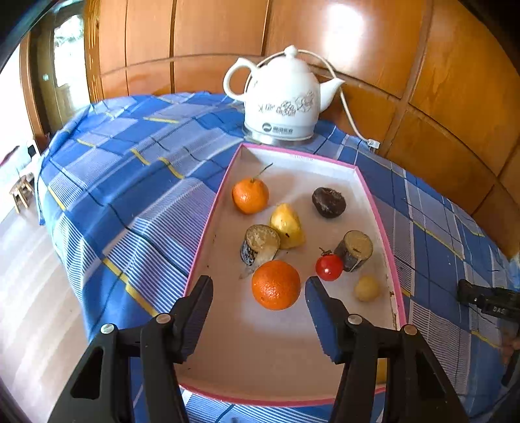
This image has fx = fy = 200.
Does the orange at (275, 282) measure narrower than 8.5 cm?
[A] No
[B] Yes
B
Given the blue checked cloth at (123, 249), is the orange at (275, 282) left or right of it in the image?
[A] left
[B] right
B
Is the blue checked cloth at (123, 249) found to the left or right of the white tray at (253, 354) in this wrist-cam image?
[A] right
[B] left
B
Going by the image alone, is the dark fruit at (329, 201) on the right or the left of the blue checked cloth at (123, 249)?
[A] right
[B] left
A
Does the orange at (275, 282) have to move farther from or closer to the camera to get to the dark fruit at (329, 201)?
[A] closer
[B] farther
B
